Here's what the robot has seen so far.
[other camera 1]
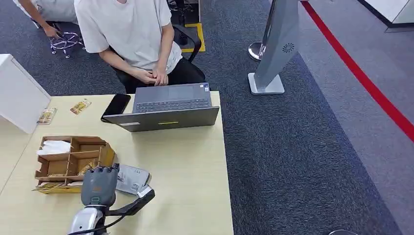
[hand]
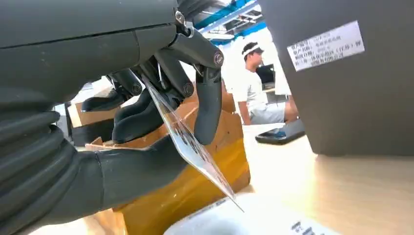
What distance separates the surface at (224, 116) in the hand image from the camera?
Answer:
Around 0.246 meters.
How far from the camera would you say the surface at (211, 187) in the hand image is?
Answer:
Around 0.232 meters.
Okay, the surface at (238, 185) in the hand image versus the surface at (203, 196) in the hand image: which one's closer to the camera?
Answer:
The surface at (203, 196) in the hand image.
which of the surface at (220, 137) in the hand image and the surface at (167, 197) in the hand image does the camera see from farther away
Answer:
The surface at (220, 137) in the hand image.
